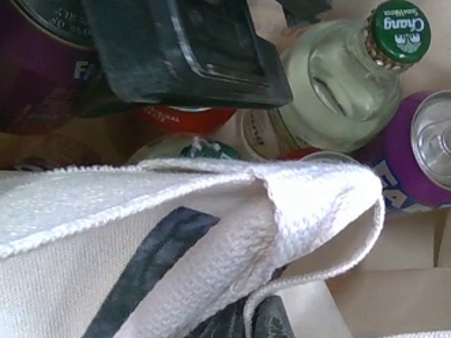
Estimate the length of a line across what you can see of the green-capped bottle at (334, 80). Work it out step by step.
True size ~ 6.1 cm
Edges: (289, 50), (390, 118)
Size in the image = sqrt((390 - 289)**2 + (118 - 50)**2) = 122 px
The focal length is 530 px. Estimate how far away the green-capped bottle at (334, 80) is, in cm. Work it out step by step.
Depth = focal length * true size / size in the image = 530 * 6.1 / 122 = 26.5 cm
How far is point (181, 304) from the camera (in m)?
0.124
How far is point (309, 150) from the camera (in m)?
0.266
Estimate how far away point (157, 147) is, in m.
0.239
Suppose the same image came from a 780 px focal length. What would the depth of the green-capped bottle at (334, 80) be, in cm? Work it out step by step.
Depth = focal length * true size / size in the image = 780 * 6.1 / 122 = 39.0 cm
